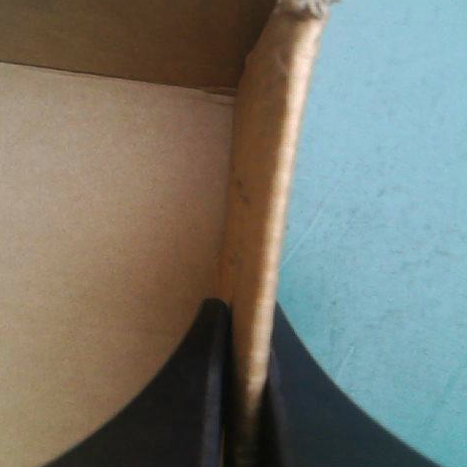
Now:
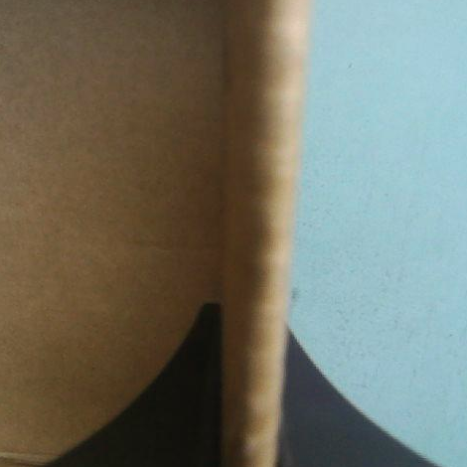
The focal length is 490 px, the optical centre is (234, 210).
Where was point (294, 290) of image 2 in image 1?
out of view
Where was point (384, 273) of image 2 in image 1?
out of view
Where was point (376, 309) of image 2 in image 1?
out of view
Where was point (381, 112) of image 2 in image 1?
out of view
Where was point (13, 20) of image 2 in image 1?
out of view
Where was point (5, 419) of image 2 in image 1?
out of view
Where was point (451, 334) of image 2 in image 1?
out of view
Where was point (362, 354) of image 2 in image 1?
out of view
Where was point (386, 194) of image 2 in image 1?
out of view
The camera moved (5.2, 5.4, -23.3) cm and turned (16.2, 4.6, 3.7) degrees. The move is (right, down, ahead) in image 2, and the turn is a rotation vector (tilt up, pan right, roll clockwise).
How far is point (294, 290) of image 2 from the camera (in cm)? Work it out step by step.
Same point in image 1: out of view, so can't triangulate
Depth: about 39.0 cm
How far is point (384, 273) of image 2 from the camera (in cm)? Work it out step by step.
Same point in image 1: out of view, so can't triangulate
Depth: about 40.2 cm
